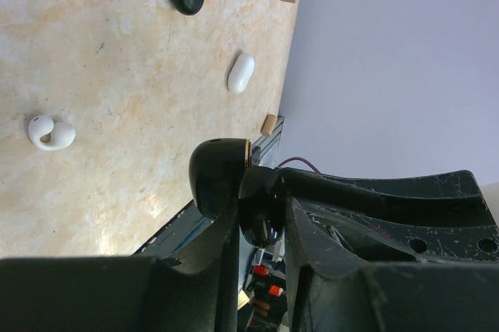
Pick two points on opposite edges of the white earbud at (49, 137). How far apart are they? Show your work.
Actual size ≈ 1.8 cm
Opposite edges: (45, 149), (54, 124)
Size in pixels = √((54 − 45)² + (149 − 124)²) = 27 px
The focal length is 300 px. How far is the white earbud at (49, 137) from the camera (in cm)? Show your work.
Depth = focal length × actual size / size in pixels = 300 × 1.8 / 27 = 20.0 cm
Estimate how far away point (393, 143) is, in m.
0.80
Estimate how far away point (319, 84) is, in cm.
80.7
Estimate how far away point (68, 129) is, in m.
0.20
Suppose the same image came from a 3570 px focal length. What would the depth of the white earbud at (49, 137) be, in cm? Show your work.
Depth = focal length × actual size / size in pixels = 3570 × 1.8 / 27 = 238.0 cm
